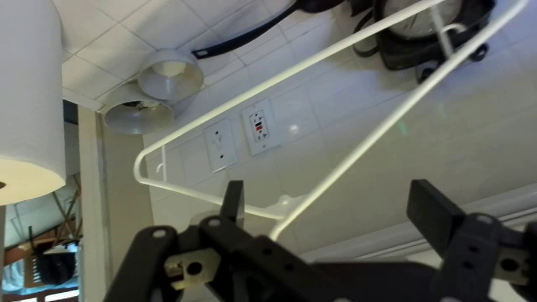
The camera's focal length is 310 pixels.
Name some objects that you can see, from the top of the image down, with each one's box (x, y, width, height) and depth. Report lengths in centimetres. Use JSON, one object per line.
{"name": "white paper towel roll", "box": [0, 0, 65, 204], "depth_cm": 33.8}
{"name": "black kitchen appliance", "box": [355, 0, 140, 81], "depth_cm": 53.6}
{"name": "white bowl", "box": [138, 49, 66, 52], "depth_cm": 63.7}
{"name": "white bowl", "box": [99, 83, 76, 51], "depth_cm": 71.6}
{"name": "white electrical outlet", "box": [242, 99, 38, 56], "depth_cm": 65.8}
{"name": "white electrical outlet", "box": [204, 119, 34, 54], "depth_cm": 69.4}

